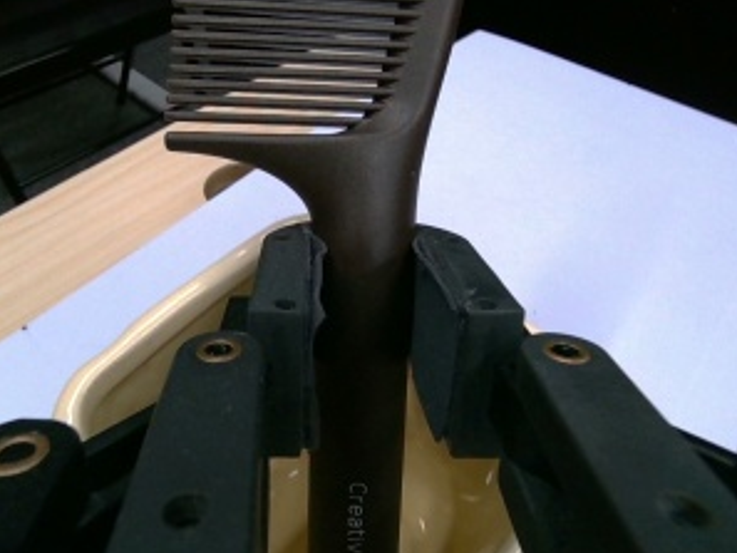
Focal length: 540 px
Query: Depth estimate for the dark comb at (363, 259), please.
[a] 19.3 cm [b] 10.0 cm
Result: [b]
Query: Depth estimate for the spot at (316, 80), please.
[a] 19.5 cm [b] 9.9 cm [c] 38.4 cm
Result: [b]
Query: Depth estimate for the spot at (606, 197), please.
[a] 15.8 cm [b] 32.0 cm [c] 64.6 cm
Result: [b]
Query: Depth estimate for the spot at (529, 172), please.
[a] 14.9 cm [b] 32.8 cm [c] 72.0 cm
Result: [b]
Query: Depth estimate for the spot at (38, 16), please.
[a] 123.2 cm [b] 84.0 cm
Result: [b]
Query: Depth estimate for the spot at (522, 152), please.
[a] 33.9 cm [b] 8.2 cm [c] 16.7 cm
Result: [a]
